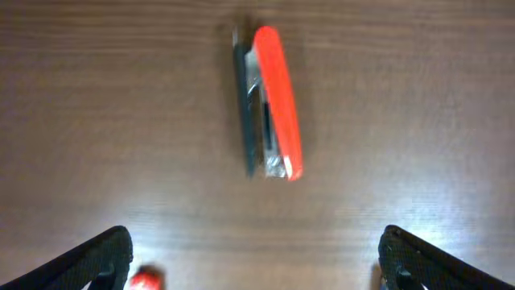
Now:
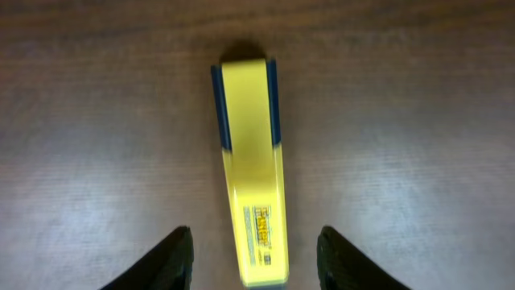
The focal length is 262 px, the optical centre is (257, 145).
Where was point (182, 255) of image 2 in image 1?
on the gripper
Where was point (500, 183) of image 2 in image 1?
out of view
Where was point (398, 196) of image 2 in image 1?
out of view
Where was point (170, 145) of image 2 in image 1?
out of view
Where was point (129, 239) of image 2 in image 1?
out of view
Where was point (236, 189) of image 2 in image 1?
out of view
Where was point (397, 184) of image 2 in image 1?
out of view
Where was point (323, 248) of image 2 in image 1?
on the gripper
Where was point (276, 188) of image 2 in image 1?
out of view
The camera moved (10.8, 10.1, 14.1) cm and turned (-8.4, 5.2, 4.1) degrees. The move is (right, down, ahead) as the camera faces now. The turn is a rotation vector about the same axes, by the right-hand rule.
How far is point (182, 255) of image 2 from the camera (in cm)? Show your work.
In image 1: it moves with the camera, so can't triangulate
Estimated depth ~ 8.2 cm
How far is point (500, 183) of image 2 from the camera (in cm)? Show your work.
In image 1: out of view, so can't triangulate
Estimated depth ~ 13.2 cm
